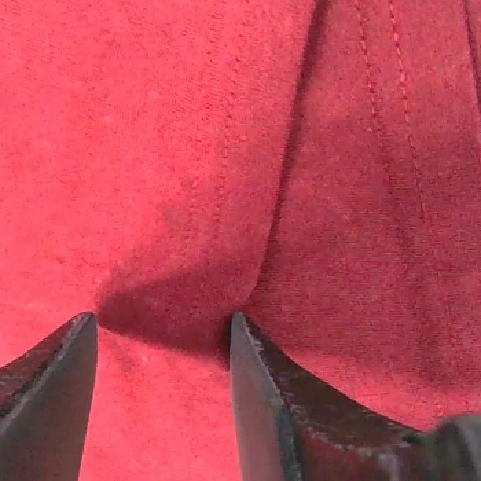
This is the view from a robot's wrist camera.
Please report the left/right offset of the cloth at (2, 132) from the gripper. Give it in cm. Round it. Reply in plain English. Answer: It's 5 cm to the left.
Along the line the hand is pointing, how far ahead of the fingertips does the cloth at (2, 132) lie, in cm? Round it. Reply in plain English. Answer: Still 4 cm.
